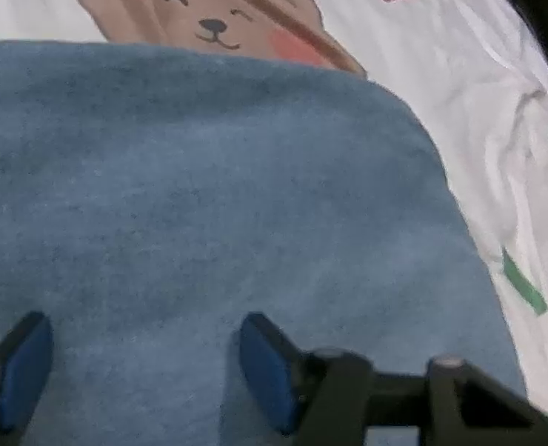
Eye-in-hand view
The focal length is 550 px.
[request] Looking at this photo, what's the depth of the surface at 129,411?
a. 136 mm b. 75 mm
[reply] a.
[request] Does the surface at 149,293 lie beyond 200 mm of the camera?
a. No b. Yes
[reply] a.
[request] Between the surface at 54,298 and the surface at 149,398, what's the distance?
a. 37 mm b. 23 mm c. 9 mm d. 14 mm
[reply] a.
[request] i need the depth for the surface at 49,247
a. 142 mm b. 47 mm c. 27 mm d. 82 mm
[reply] a.
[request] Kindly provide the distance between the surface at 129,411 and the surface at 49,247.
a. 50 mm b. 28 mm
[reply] a.
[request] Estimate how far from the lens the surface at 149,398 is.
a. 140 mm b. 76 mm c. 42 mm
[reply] a.
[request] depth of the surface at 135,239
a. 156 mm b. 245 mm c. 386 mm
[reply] a.
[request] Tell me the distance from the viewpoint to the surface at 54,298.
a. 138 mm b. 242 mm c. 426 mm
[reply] a.
